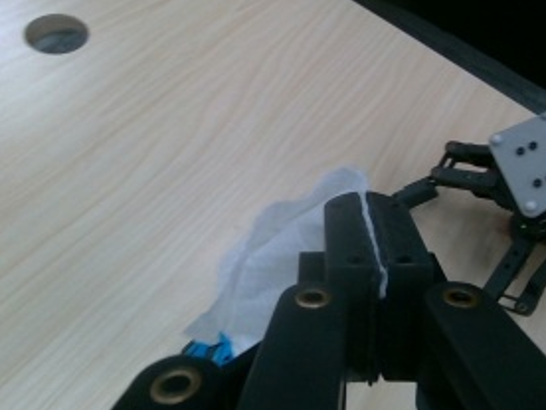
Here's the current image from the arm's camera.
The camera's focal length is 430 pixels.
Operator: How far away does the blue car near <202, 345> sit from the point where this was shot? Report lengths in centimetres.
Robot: Somewhere near 26.3 cm.
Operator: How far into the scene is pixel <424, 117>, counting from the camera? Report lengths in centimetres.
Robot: Its depth is about 40.1 cm.
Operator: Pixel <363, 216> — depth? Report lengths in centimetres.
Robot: Close to 10.0 cm.
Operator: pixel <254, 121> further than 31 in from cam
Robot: No.
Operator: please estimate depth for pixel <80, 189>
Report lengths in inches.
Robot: Around 12.6 in.
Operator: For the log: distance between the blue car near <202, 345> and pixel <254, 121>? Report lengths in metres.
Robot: About 0.190 m.
